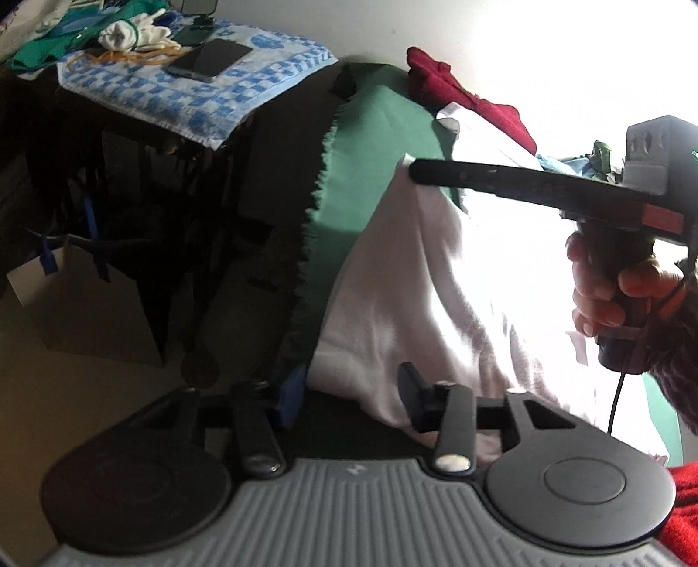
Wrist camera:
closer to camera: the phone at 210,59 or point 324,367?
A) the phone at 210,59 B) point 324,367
B) point 324,367
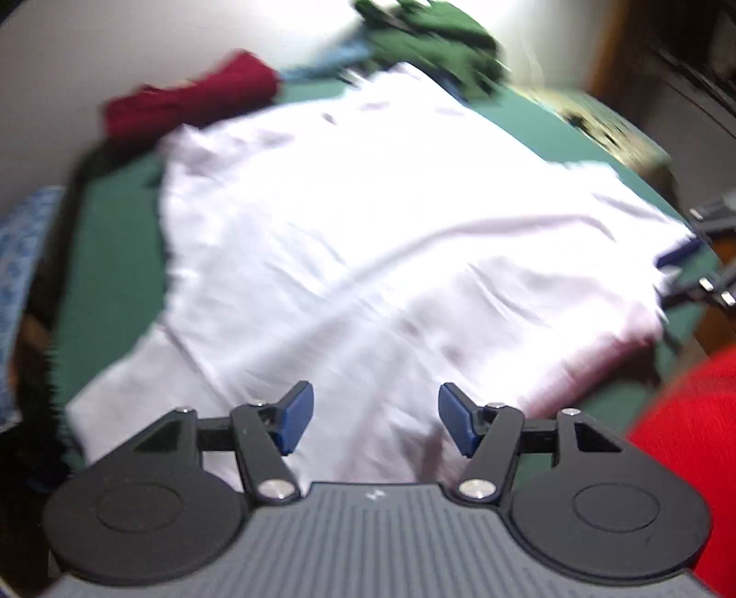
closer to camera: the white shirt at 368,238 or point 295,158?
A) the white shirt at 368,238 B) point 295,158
A) the white shirt at 368,238
